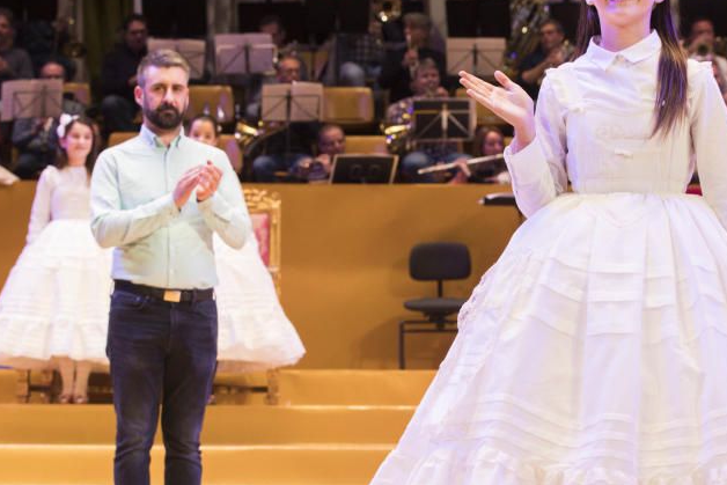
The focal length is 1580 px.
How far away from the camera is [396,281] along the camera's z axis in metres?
9.12

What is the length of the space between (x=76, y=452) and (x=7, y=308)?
4.30 feet

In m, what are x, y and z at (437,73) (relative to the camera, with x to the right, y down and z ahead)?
(0.53, -1.23, 11.49)

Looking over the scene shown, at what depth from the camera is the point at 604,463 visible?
8.84ft

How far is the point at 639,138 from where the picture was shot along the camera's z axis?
3.07 m

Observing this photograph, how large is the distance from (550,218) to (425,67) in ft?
28.7

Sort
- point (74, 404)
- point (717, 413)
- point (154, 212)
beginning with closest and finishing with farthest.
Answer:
point (717, 413)
point (154, 212)
point (74, 404)

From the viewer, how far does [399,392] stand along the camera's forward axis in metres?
7.84

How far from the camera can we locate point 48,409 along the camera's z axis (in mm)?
7113

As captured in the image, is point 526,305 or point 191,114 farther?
point 191,114

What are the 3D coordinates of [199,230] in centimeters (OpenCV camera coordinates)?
(-49, -3, 477)

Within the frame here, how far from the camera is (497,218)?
30.0 ft

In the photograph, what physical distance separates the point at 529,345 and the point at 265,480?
3.71 metres

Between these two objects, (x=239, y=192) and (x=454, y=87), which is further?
(x=454, y=87)

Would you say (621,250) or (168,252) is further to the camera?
(168,252)

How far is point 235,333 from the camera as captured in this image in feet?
24.0

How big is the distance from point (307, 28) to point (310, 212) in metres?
4.33

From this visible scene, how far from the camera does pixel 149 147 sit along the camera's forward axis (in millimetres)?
4893

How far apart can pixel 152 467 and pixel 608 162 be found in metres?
3.71

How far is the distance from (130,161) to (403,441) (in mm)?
2171

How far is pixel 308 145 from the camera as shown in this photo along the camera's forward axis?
1101cm

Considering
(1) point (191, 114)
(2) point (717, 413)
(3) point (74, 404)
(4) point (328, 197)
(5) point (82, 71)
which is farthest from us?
(5) point (82, 71)

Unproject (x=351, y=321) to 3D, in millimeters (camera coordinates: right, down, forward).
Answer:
(-70, 455, 9122)
